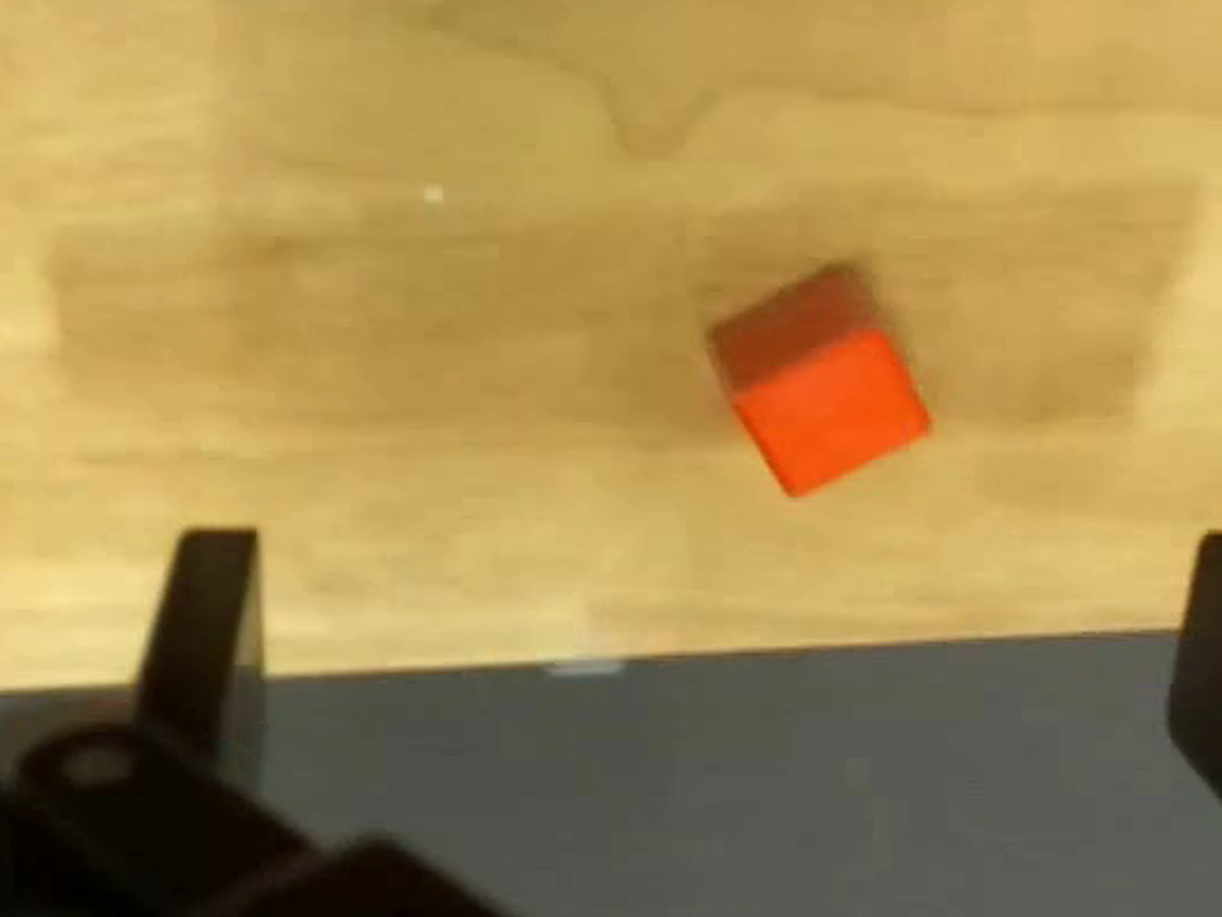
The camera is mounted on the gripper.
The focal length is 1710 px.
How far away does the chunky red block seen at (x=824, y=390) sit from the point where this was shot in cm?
I'd say 38.9 cm.
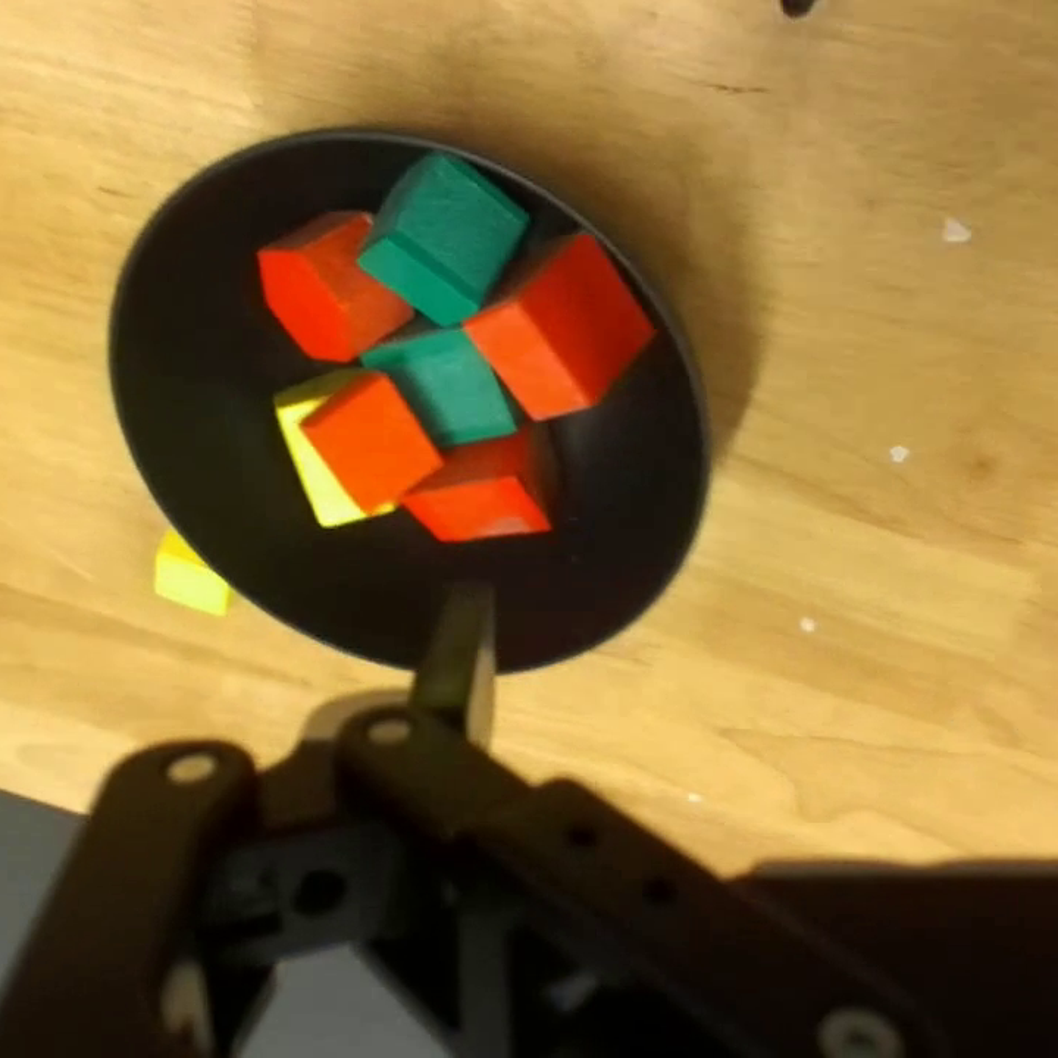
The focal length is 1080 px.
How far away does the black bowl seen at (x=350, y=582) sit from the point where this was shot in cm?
I'd say 35.7 cm.
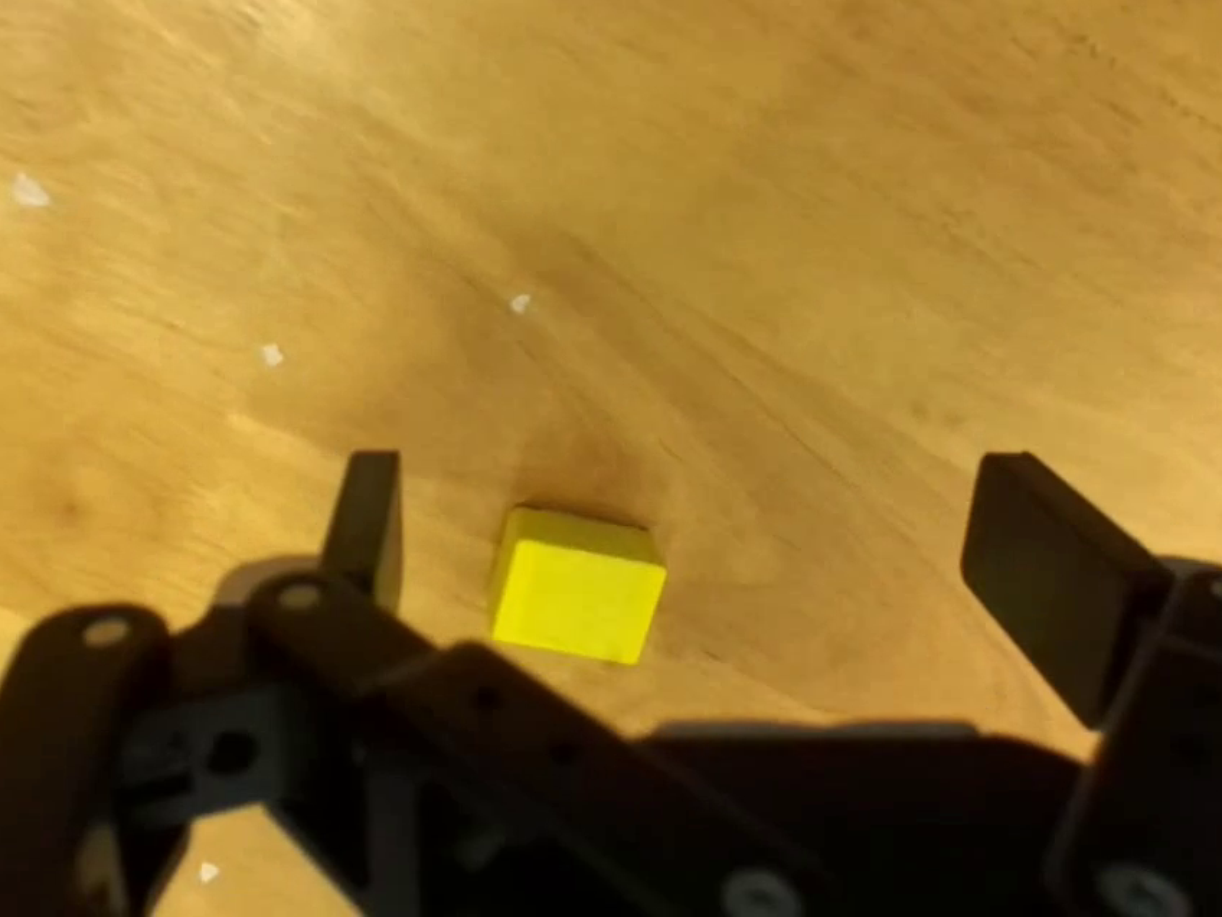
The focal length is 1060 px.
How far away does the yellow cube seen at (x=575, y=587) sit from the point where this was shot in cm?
I'd say 24.8 cm.
